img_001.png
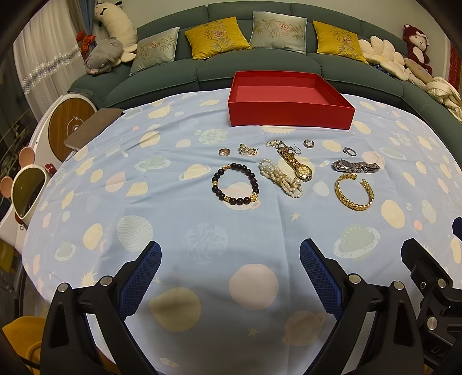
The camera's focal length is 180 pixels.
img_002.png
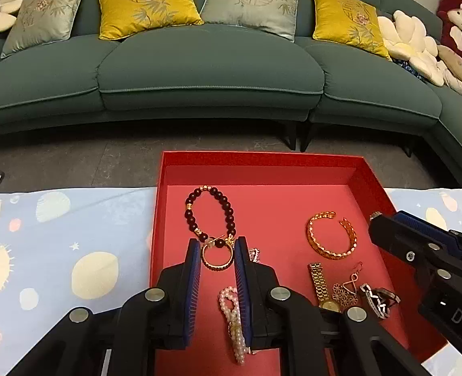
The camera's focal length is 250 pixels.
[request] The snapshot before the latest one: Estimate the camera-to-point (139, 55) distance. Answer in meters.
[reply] Maybe 0.975 m.
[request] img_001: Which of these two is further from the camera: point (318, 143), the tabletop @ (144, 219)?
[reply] Point (318, 143) lies farther out.
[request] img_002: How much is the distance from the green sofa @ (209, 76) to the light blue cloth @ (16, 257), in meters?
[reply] It comes to 0.631 m.
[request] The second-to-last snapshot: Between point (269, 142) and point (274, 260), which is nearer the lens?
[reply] point (274, 260)
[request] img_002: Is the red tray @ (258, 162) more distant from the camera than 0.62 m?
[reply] no
